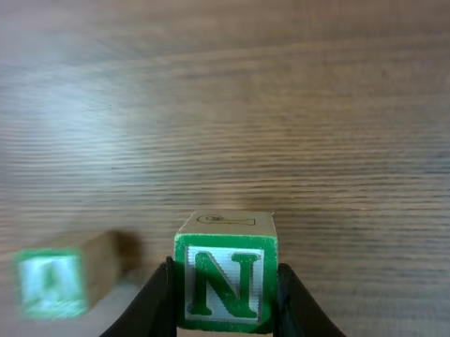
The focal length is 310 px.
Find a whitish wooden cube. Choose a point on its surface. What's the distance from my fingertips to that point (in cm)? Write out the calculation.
Where the fingertips would meet: at (228, 279), depth ≈ 9.5 cm
Whitish wooden cube: at (226, 239), depth ≈ 9.0 cm
Forward = object depth − fingertip depth = 9.0 − 9.5 = -0.5 cm
Right of the fingertips ≈ -0.1 cm
Down from the fingertips ≈ -1.4 cm
Total distance = √(forward² + right² + down²) = √((-0.5)² + (-0.1)² + (-1.4)²) = 1.5 cm
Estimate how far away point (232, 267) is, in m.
0.090
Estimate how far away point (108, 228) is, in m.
0.154
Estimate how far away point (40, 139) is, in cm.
15.4
